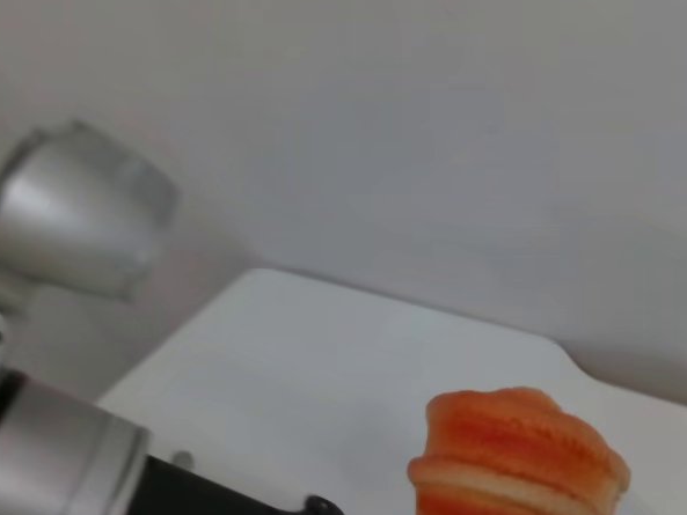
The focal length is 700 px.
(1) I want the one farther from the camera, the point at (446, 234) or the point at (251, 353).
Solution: the point at (251, 353)
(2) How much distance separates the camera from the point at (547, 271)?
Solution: 0.448 meters
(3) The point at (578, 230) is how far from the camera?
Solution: 0.409 meters
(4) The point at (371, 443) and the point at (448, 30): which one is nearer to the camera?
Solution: the point at (448, 30)
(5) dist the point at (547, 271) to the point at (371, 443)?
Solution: 0.164 meters
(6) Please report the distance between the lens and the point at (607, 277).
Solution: 0.417 meters
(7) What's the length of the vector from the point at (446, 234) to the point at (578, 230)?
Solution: 0.104 meters
